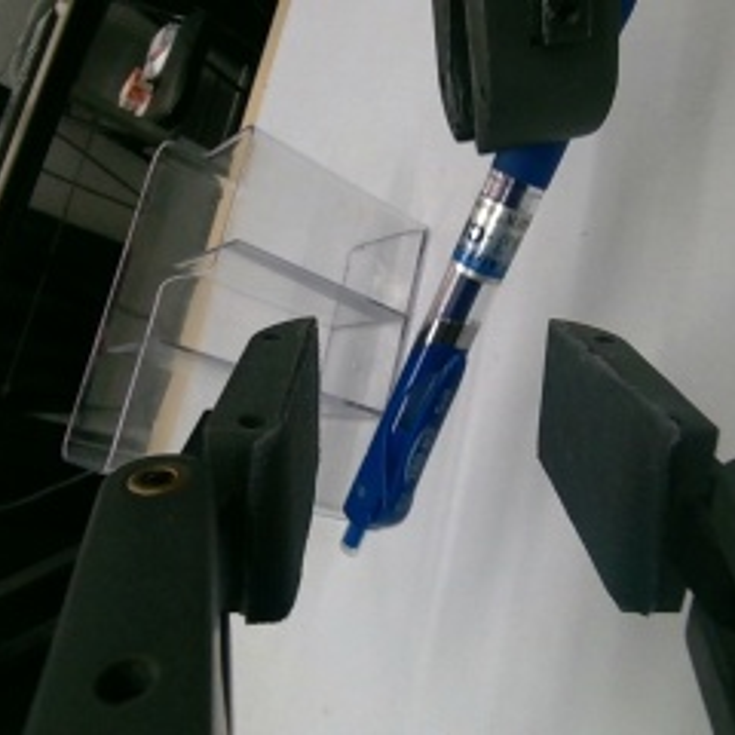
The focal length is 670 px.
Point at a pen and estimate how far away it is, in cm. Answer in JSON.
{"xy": [522, 173], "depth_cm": 12.6}
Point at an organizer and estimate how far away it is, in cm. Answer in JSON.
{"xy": [264, 243], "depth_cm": 23.1}
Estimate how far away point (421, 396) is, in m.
0.15
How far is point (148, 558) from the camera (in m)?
0.06
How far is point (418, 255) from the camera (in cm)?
28.2
